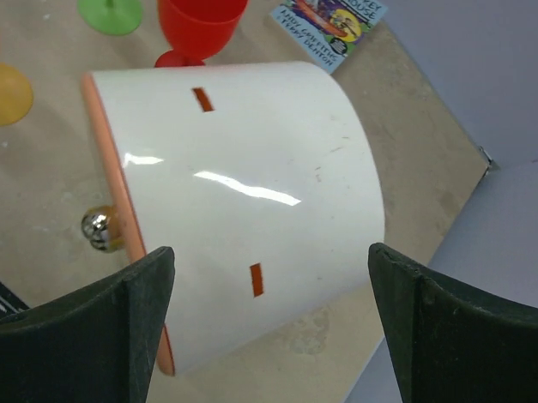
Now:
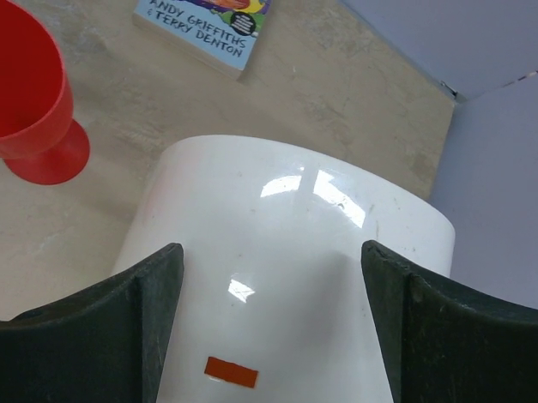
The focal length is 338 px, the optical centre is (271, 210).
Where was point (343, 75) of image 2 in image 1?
[401, 110]
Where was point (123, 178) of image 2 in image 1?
hidden
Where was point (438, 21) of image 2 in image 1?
[486, 92]
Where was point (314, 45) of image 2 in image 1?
[384, 81]
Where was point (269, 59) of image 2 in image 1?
[349, 78]
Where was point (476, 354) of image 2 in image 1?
on the gripper
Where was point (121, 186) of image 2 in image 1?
hidden
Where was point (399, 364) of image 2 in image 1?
on the gripper
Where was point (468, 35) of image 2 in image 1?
[509, 110]
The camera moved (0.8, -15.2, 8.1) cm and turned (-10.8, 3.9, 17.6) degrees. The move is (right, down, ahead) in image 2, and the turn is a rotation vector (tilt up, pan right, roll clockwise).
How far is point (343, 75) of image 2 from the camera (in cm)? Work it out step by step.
Match in image 1: (401, 110)
Lens distortion: small
With the camera's turn undone = (401, 110) rotated by (10.8, -3.9, -17.6) degrees = (337, 5)
Disparity in y = 5 - 75 = -70 px
Pixels from centre = 5 - 210 = -205 px
Depth = (focal length * move down - pixels from centre * move ahead) / disparity = (338 * (-15.2) - (-205) * 8.1) / (-70) = (-5137.6 - (-1660.5)) / (-70) = -3477.1 / (-70) = 49.7 cm
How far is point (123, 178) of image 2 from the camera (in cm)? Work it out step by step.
Match in image 1: hidden, so can't triangulate
Depth by eye ~ 35.2 cm
